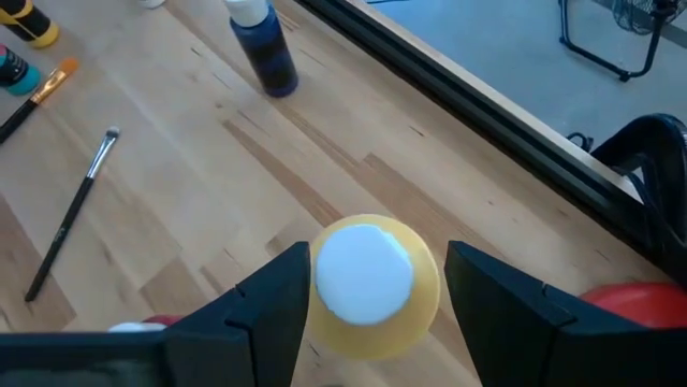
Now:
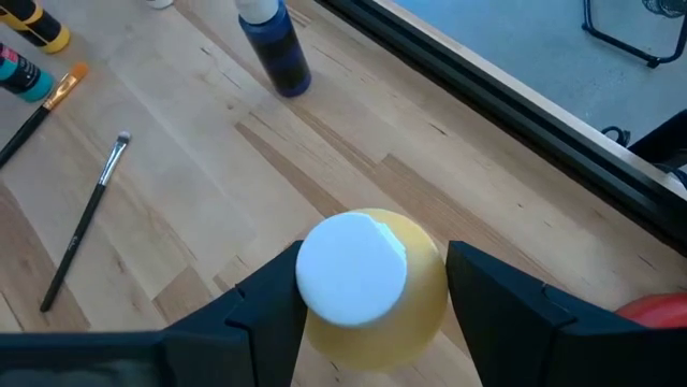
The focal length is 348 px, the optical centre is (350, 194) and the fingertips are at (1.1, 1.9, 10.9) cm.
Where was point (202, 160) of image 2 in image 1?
[190, 156]
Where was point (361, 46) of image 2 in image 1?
[347, 52]
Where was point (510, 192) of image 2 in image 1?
[482, 191]
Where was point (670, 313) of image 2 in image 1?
[619, 300]
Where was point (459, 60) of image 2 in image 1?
[438, 68]
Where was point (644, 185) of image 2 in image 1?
[603, 187]
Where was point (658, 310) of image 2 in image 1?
[609, 298]
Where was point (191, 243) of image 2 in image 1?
[178, 234]
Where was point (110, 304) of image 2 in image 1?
[96, 294]
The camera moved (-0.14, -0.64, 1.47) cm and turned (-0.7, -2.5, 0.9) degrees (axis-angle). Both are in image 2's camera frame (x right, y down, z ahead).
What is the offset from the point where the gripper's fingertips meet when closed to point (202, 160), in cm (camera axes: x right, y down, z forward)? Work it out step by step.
Same point in image 1: (190, 156)
Lens distortion: small
With the camera's turn undone = (190, 156) rotated by (0.7, 2.5, -0.9) degrees = (207, 155)
Disparity in x = 207 - 202 = 5 px, too small to triangulate
Depth ~ 29.5 cm
Right of the camera = (x - centre x) * depth / focal length = (202 - 350) * 29.5 / 348 = -12.5 cm
Down from the camera = (y - centre y) * depth / focal length = (160 - 194) * 29.5 / 348 = -2.9 cm
Offset = (right, down, depth) - fingertips = (-12.5, -2.9, 29.5) - (1.1, 1.9, 10.9) = (-13.6, -4.8, 18.6) cm
Is that point where the fingertips would close? no
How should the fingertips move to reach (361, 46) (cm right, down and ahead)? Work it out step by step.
Same point in image 1: (347, 52)
Lens distortion: small
With the camera's turn undone = (347, 52) rotated by (0.7, 2.5, -0.9) degrees = (360, 47)
Disparity in x = 360 - 361 = -1 px, too small to triangulate
Depth ~ 31.2 cm
Right of the camera = (x - centre x) * depth / focal length = (361 - 350) * 31.2 / 348 = 1.0 cm
Down from the camera = (y - centre y) * depth / focal length = (46 - 194) * 31.2 / 348 = -13.3 cm
Offset = (right, down, depth) - fingertips = (1.0, -13.3, 31.2) - (1.1, 1.9, 10.9) = (-0.1, -15.2, 20.3) cm
Is that point where the fingertips would close? no
